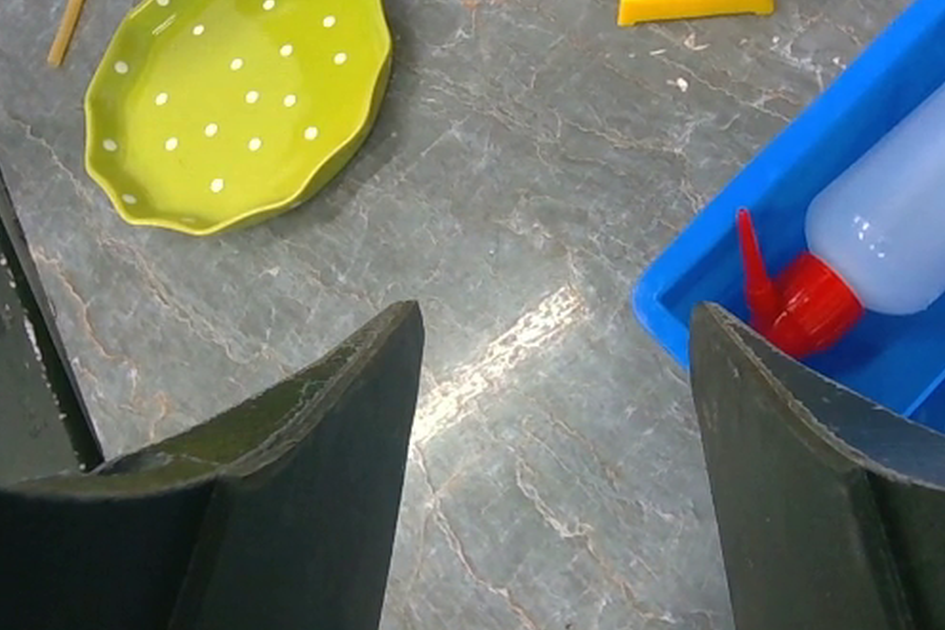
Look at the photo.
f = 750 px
(1) Which direction, right or left, takes the gripper farther from the white bottle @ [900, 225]?
(A) right
(B) left
Solution: (B) left
(2) Is the gripper located right or left of the green plate @ [239, 82] in the camera view?
(A) left
(B) right
Solution: (B) right
(3) Which way does the white bottle need to move relative to the camera to reach the green plate @ [239, 82], farther or closer?
(A) farther
(B) closer
Solution: (A) farther
(4) Which way does the white bottle have to go in the picture to reach the green plate @ [239, 82]? Up or down?
(A) down
(B) up
Solution: (B) up
